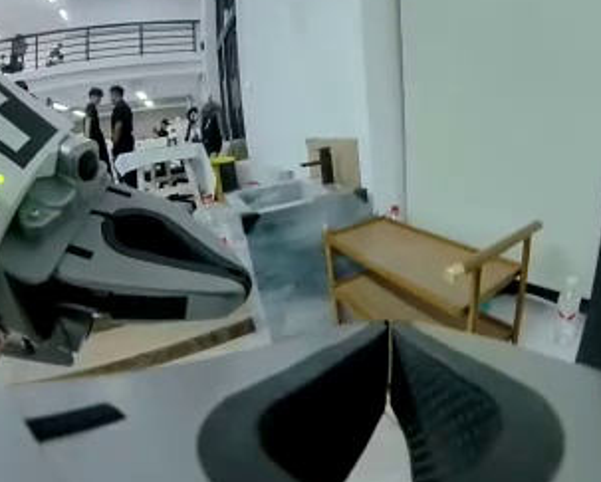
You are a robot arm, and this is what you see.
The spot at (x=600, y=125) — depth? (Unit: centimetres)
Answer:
48.8 cm, roughly.
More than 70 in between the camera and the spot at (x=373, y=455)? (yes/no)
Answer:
No
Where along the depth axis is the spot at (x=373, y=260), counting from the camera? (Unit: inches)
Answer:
It's about 35.6 in away.
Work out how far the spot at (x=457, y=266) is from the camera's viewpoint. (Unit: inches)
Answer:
About 20.1 in.
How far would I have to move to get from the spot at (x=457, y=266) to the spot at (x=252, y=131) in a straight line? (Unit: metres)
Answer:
Close to 2.948 m.
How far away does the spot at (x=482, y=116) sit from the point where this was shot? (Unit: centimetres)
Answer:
It's about 82.6 cm away.
